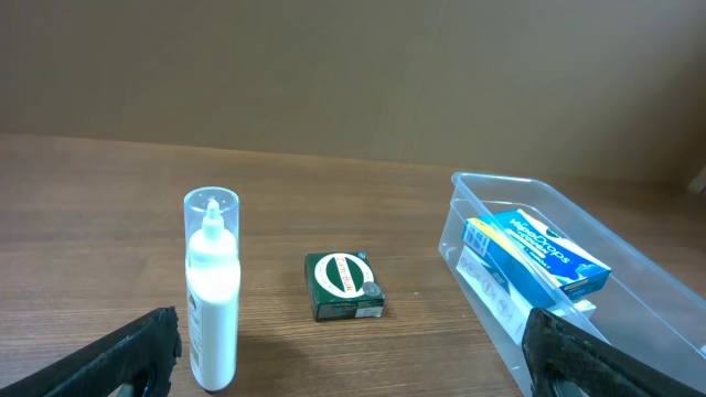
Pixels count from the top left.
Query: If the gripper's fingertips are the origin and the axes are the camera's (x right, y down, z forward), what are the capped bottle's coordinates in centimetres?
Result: (-7.9, 1.9, 10.4)
